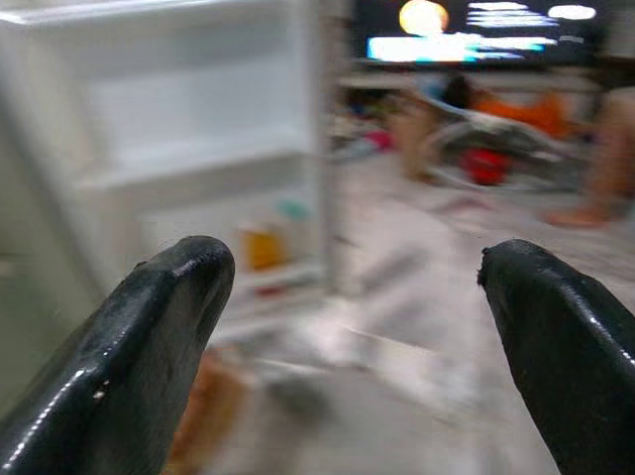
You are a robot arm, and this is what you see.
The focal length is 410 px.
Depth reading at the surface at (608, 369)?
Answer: 6.3cm
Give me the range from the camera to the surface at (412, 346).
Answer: 101.0cm
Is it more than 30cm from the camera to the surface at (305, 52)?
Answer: Yes
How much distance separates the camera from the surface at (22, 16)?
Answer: 45.5cm
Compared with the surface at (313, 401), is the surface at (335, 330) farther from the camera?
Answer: Yes
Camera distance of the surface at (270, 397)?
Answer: 92.9cm
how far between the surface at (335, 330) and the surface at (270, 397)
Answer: 24.1cm
